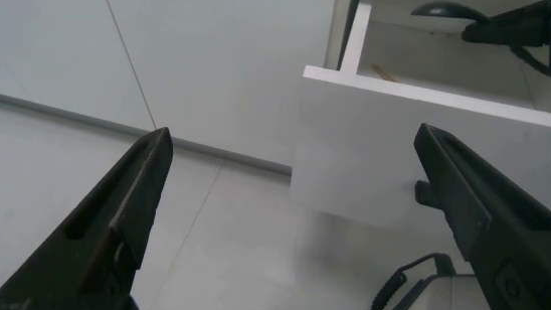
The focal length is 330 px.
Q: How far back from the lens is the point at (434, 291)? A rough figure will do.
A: around 49 centimeters
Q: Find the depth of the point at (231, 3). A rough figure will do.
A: around 48 centimeters
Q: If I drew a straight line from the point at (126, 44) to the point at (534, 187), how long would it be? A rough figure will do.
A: around 64 centimeters
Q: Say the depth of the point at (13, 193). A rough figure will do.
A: around 77 centimeters
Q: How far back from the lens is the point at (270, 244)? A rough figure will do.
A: around 75 centimeters
